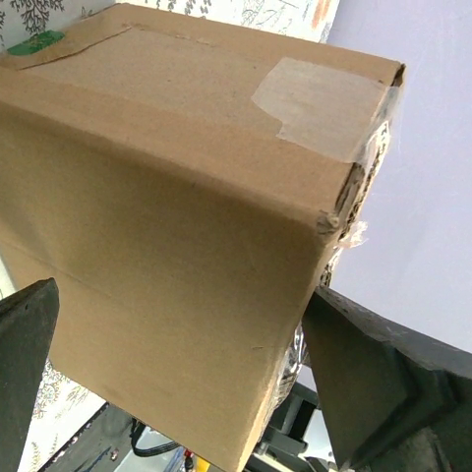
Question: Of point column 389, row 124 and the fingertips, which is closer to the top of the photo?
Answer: point column 389, row 124

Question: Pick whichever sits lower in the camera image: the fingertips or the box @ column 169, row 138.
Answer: the fingertips

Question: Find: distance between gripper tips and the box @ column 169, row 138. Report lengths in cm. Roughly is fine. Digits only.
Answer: 6

